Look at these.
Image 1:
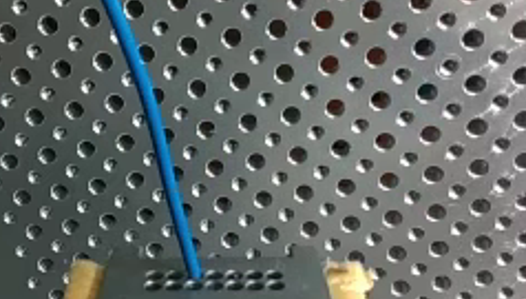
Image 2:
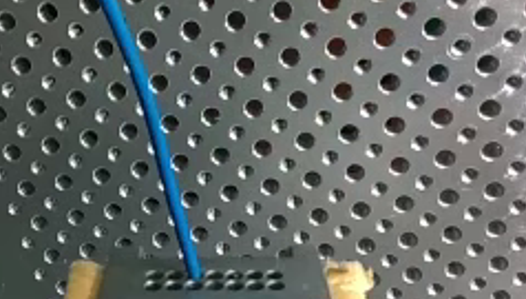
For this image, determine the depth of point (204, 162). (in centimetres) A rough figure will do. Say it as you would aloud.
Thirty-one centimetres
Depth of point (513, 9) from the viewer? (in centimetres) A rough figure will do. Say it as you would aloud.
Twenty-eight centimetres
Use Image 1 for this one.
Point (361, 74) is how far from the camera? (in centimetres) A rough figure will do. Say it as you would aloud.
Thirty centimetres
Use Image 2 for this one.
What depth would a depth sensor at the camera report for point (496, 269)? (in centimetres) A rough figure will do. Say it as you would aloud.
Thirty-three centimetres
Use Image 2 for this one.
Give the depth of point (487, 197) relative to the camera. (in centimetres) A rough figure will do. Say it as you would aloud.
Thirty-two centimetres
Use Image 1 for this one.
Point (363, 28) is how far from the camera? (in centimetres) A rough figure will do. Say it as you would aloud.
Twenty-nine centimetres
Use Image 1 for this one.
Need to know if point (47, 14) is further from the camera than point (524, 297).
No
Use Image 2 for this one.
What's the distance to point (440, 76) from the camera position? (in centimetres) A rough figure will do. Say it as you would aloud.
Thirty centimetres
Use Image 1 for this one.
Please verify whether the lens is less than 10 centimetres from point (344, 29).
No
